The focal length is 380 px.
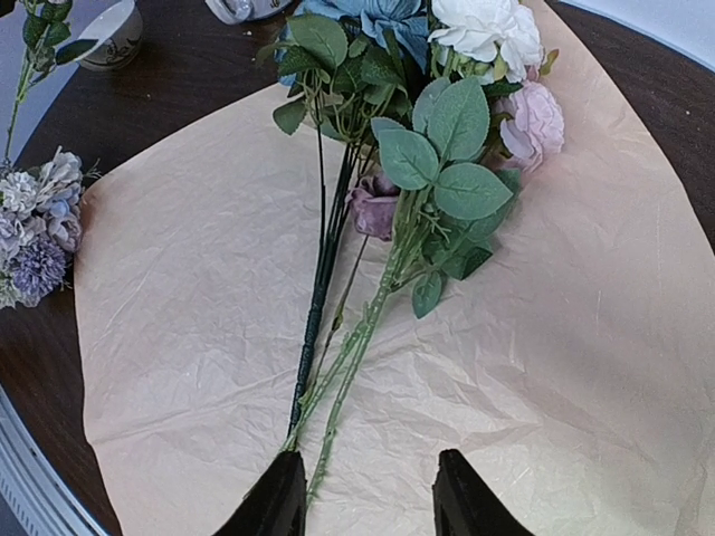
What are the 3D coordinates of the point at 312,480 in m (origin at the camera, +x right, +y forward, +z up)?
(-0.034, 0.225, -0.144)

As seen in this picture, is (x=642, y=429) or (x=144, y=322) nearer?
(x=642, y=429)

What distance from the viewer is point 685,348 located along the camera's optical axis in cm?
20.0

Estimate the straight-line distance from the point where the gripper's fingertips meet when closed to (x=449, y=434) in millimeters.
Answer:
148

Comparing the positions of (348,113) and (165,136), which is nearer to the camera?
(348,113)

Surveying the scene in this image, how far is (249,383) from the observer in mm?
253

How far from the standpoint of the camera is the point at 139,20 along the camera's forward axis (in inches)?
14.90

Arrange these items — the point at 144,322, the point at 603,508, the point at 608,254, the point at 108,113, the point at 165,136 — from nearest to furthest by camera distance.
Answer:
the point at 603,508, the point at 608,254, the point at 144,322, the point at 165,136, the point at 108,113

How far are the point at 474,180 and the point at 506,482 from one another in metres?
0.18

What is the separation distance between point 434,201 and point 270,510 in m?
0.19

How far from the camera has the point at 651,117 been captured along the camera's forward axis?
0.840ft

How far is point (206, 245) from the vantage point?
0.29m

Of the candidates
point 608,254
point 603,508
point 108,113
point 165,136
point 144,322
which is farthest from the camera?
point 108,113

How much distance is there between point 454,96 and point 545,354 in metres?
0.17

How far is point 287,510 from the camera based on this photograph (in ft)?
0.25

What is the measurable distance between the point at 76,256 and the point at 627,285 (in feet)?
1.65

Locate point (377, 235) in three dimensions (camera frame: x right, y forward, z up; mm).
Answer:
(9, 236, 19)

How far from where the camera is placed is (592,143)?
0.26 m

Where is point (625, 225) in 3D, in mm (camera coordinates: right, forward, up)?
(195, 234, 30)

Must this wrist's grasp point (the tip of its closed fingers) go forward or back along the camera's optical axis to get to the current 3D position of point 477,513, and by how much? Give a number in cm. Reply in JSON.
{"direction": "back", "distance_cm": 3.1}

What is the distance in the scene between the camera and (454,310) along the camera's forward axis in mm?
243

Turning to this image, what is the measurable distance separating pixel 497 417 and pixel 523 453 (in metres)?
0.03

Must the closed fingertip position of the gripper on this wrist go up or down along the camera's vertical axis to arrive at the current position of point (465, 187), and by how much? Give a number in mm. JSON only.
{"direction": "up", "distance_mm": 98}

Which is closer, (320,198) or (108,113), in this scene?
(320,198)

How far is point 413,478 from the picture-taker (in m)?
0.21

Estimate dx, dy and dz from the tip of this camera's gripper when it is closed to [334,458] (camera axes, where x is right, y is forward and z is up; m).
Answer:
(-0.020, 0.136, -0.073)

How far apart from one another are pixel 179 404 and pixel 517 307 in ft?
0.85
